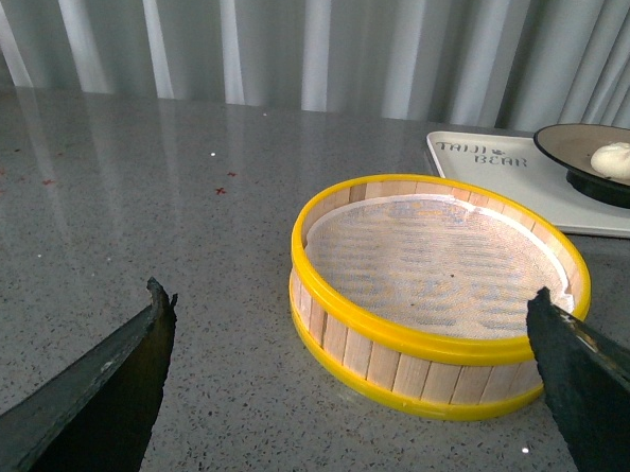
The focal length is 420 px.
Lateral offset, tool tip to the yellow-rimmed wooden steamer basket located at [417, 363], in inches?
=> Roughly 2.1in to the right for the yellow-rimmed wooden steamer basket located at [417, 363].
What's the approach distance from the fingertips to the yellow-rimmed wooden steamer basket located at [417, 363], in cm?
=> 9.5cm in the pointing direction.
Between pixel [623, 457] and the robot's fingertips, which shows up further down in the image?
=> Pixel [623, 457] is further down in the image.
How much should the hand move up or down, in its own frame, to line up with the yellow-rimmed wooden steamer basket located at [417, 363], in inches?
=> The up/down offset of the yellow-rimmed wooden steamer basket located at [417, 363] from the tool axis, in the gripper's frame, is 4.9in down.
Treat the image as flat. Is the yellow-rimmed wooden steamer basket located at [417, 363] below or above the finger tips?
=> In the image, the yellow-rimmed wooden steamer basket located at [417, 363] is below the finger tips.
